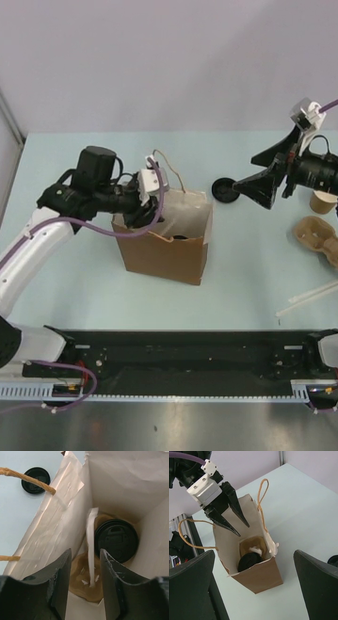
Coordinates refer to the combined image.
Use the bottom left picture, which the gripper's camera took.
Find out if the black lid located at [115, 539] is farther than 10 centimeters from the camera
Yes
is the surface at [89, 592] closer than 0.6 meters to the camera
Yes
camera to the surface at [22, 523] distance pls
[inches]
16.9 inches
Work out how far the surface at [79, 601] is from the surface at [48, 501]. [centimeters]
24.8 centimeters
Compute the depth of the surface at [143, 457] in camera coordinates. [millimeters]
144 millimeters
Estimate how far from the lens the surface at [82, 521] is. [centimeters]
27.5 centimeters
